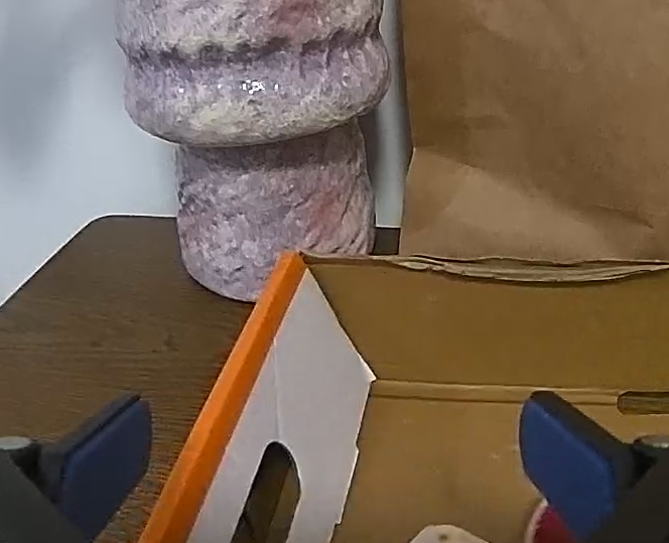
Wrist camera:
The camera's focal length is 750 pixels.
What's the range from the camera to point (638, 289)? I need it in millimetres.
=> 271 mm.
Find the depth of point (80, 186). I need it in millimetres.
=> 529 mm.
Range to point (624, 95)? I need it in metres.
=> 0.32 m.
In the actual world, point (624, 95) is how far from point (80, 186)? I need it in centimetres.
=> 38 cm.
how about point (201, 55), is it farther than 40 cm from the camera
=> No.
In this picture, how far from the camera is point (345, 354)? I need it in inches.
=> 12 in.
